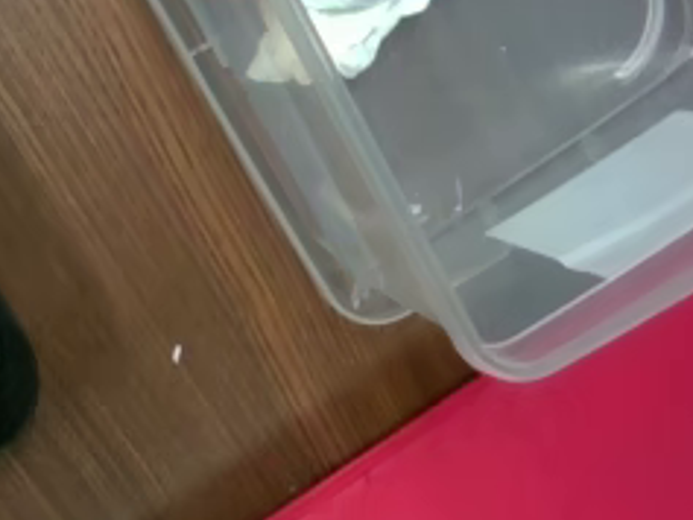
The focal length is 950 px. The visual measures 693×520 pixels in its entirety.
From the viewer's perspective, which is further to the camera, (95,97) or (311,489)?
(311,489)

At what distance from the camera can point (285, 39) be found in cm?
23.6

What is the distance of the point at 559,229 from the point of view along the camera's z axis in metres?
0.32

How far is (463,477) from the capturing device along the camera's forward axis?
1.255 ft

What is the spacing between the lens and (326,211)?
334mm

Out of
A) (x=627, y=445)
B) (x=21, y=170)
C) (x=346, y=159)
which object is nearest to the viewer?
(x=346, y=159)

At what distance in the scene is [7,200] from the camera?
29.6 cm

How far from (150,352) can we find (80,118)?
8.4 cm

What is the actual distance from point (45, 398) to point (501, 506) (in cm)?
18.6

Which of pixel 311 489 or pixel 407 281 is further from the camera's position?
pixel 311 489

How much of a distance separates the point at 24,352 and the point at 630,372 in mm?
238

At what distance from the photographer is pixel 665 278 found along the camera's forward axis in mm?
274

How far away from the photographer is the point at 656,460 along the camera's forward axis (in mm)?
418

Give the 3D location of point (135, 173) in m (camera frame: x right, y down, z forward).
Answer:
(-0.070, -0.029, 0.312)

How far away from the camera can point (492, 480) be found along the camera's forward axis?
15.28 inches

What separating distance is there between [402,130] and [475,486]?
142 millimetres

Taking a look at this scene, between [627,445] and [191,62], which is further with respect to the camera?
[627,445]

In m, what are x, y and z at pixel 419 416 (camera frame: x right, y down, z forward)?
(0.025, 0.059, 0.371)

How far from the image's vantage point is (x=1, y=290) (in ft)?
0.98

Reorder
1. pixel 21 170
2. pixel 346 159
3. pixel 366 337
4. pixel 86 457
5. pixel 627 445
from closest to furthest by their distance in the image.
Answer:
pixel 346 159 → pixel 21 170 → pixel 86 457 → pixel 366 337 → pixel 627 445

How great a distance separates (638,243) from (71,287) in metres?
0.17

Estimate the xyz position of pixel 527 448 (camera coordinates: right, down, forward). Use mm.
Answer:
(67, 73, 392)

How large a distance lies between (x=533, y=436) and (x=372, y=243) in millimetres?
113
